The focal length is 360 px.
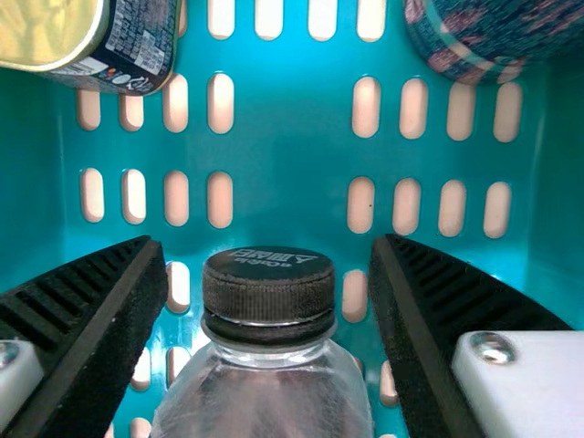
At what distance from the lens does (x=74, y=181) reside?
5.66 inches

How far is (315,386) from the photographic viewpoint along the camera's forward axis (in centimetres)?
9.6

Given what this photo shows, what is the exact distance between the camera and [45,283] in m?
0.09

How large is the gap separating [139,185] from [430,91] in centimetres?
11.9

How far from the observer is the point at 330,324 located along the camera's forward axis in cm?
10.0

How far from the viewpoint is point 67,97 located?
0.14 metres

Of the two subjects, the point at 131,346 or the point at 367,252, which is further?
the point at 367,252

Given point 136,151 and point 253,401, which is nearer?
point 253,401

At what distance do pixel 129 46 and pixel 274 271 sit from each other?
77 millimetres

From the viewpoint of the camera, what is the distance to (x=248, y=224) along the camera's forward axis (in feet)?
0.47

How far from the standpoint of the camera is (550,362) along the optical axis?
0.06m

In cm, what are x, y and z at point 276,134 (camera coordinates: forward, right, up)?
(13.8, -0.6, 3.0)

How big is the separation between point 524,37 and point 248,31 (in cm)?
9.0

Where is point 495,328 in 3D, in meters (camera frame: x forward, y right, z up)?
(0.076, 0.044, -0.025)

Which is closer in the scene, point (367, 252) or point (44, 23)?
point (44, 23)

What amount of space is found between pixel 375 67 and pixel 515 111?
0.182 feet

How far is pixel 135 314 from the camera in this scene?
0.312 feet

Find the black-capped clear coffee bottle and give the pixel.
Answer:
(269, 296)
